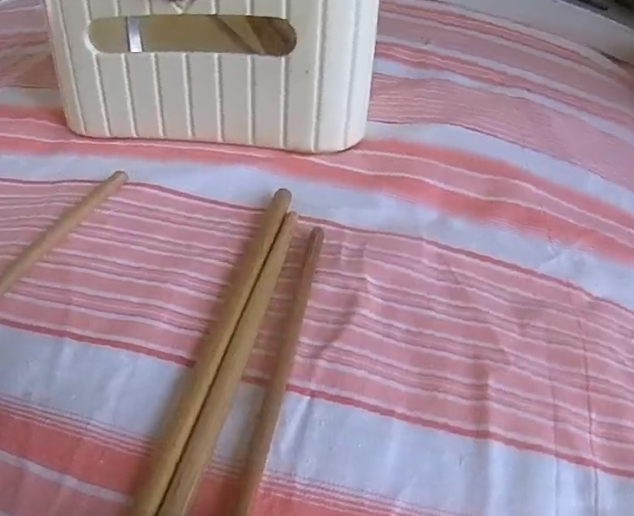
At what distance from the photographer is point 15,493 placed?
4.44 inches

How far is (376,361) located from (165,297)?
0.072m

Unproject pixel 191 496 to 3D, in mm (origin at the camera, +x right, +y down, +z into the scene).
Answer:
(-31, 59, 120)

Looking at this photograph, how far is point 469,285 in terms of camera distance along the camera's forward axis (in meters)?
0.195

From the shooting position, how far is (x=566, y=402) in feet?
0.524

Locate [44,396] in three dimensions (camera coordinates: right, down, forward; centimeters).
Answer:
(-8.0, 3.8, 13.8)

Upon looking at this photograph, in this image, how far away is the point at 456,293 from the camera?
0.192 metres

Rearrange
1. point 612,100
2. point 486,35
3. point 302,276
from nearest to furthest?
point 302,276 < point 612,100 < point 486,35

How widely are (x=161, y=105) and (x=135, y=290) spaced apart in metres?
0.115

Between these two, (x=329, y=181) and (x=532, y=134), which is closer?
(x=329, y=181)

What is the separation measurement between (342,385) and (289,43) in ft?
0.502

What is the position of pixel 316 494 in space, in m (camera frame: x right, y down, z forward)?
(0.001, 0.059, 0.126)

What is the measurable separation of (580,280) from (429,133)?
0.380 ft

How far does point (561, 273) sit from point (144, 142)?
0.203 metres

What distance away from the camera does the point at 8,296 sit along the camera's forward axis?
6.62 inches

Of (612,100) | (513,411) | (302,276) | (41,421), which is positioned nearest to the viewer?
(41,421)

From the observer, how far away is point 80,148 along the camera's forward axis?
252mm

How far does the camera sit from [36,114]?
0.284 m

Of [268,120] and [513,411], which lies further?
[268,120]

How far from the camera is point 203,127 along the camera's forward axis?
0.253 meters

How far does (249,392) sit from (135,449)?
3.6 cm

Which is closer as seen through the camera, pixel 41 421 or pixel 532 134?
pixel 41 421

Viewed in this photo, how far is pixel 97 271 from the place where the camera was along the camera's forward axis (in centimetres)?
18.0
